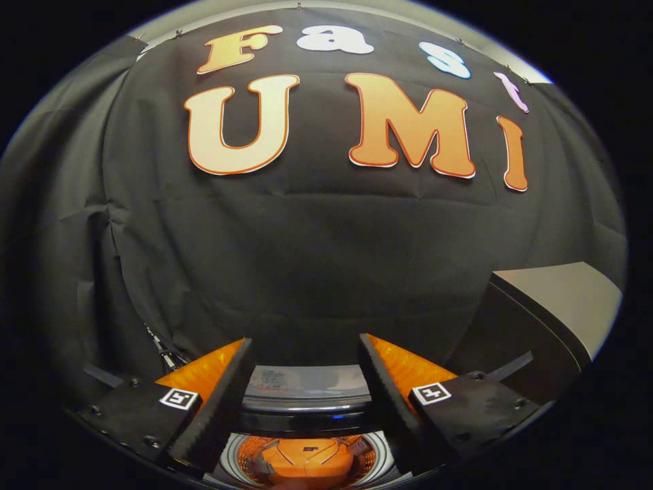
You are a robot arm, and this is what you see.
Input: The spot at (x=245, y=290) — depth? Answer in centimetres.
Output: The depth is 58.0 centimetres.
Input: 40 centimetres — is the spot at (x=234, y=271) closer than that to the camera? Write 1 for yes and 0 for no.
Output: 0
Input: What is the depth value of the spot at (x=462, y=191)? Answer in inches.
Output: The depth is 20.2 inches.
